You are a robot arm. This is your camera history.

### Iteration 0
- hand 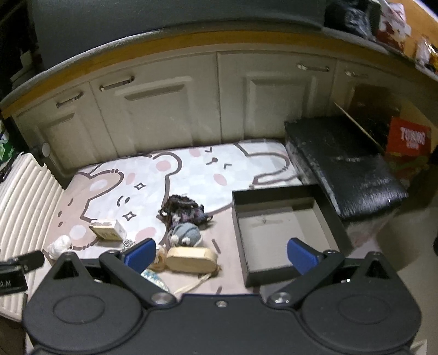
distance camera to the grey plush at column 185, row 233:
357 mm
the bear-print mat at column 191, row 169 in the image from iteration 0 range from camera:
557 mm

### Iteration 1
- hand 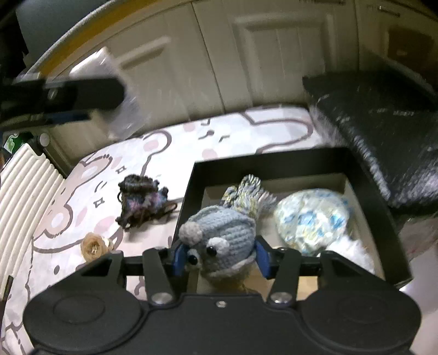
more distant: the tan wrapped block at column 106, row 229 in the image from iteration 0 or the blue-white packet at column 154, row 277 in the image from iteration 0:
the tan wrapped block
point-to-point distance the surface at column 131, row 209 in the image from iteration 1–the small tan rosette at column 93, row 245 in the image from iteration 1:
81 mm
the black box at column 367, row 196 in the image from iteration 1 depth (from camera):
179 mm
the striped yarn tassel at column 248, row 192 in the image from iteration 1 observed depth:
239 mm
